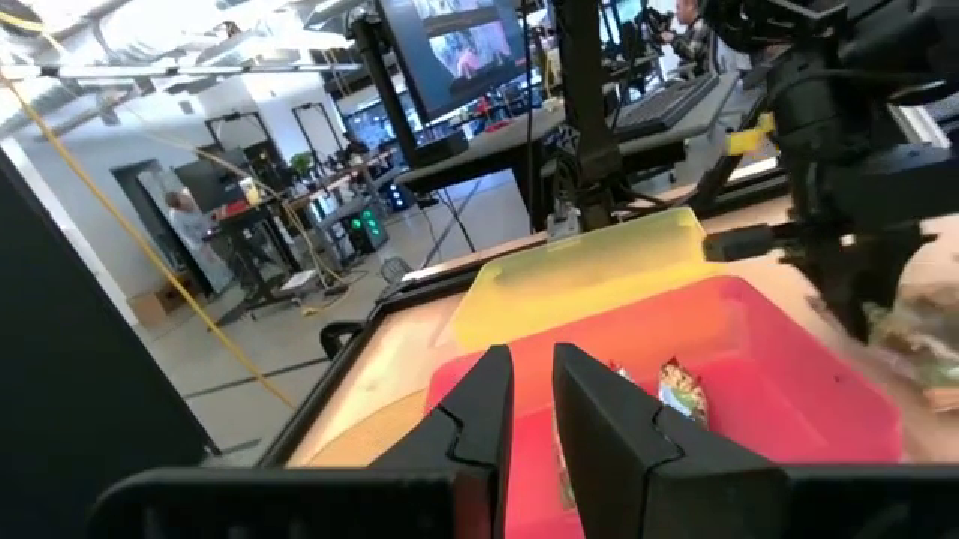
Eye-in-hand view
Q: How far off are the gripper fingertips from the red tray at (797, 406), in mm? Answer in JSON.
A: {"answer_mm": 292}
